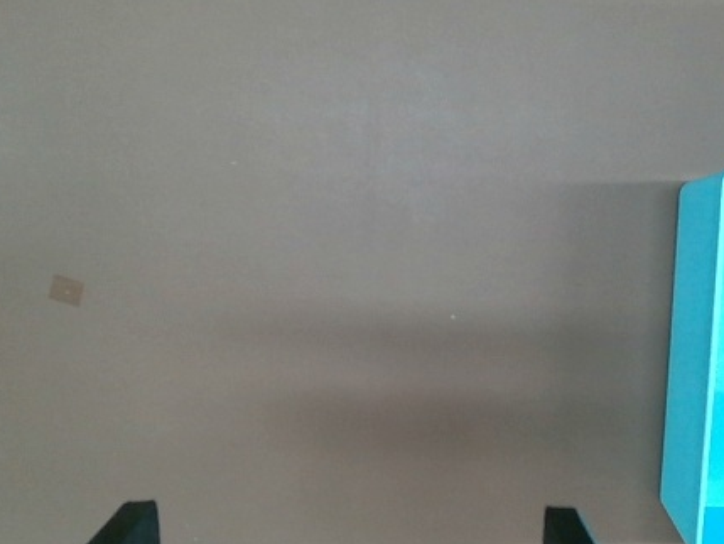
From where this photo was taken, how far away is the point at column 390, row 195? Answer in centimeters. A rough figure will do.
approx. 58 centimeters

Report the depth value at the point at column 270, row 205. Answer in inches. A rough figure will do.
approx. 23 inches

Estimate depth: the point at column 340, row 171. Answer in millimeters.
approx. 579 millimeters

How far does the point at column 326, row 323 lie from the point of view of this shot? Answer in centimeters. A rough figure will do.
approx. 59 centimeters

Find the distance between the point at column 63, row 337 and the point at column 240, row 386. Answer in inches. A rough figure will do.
approx. 7 inches

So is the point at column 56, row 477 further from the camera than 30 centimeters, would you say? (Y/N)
Y

